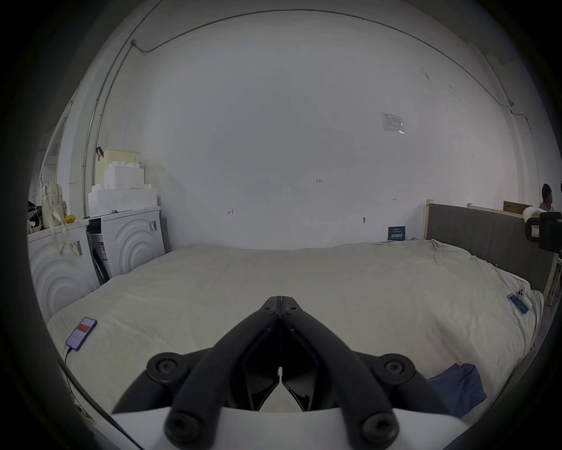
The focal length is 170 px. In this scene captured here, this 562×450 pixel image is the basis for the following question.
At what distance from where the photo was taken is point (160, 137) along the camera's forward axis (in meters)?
1.090

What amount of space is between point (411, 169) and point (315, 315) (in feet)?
4.338

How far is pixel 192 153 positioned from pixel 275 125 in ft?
2.212

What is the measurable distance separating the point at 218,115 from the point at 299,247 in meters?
1.175

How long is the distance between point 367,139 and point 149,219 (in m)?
1.708

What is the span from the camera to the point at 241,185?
3.700 ft

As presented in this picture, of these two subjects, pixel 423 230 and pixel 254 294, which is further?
pixel 423 230

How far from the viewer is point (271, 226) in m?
1.162

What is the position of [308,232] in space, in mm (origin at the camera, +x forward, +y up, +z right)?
(1153, -50, 194)

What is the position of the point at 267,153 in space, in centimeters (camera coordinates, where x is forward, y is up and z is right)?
(107.6, 50.1, -9.4)

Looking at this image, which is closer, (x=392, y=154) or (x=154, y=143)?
(x=392, y=154)

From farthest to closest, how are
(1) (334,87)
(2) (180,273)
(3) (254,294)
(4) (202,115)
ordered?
(4) (202,115) > (1) (334,87) > (2) (180,273) > (3) (254,294)

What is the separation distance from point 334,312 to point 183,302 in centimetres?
50.5

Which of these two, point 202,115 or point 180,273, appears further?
point 202,115

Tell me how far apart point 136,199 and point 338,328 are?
1.358 meters

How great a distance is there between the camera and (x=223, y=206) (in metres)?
1.162

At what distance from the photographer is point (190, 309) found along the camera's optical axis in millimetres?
445

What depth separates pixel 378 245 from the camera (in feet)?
3.290

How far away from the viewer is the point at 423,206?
1058 millimetres

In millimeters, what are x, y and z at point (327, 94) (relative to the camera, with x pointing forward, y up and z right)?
(963, 989, 349)

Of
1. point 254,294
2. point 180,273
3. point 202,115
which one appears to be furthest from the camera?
point 202,115

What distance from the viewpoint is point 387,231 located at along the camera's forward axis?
111.5cm

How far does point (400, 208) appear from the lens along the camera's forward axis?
107.9 centimetres
